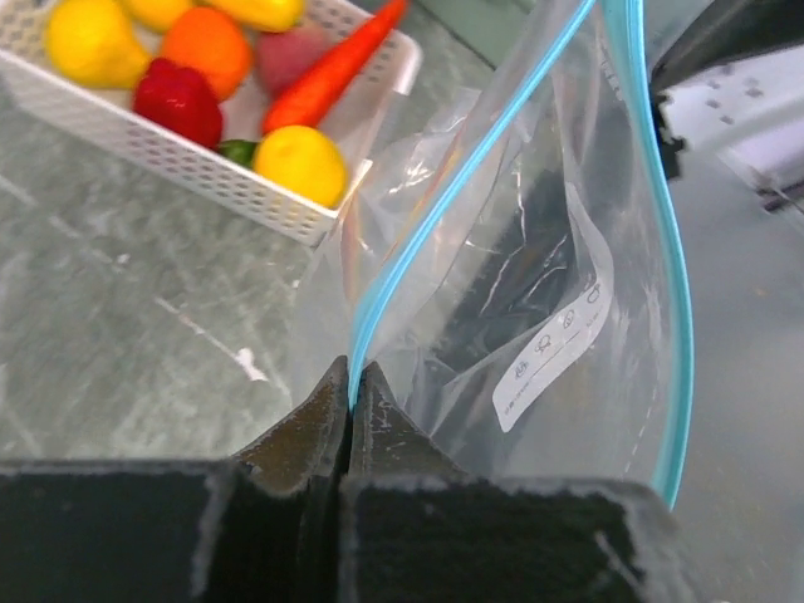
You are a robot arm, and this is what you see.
### Would you mind estimating how wide the red pepper seen at column 173, row 101 is? Use meters.
Maybe 0.048 metres.

### Would you mind estimating how wide the lemon seen at column 295, row 157 is? Use meters.
Maybe 0.074 metres.

### Can you see whether the red pepper seen at column 173, row 101 or the pinkish fruit seen at column 292, row 49 is farther from the camera?
The pinkish fruit is deeper.

### How much length does the red pepper seen at column 173, row 101 have? Use meters.
About 0.068 metres, I think.

### depth from camera for the white perforated basket seen at column 170, row 153
Use meters.
Around 0.417 metres.

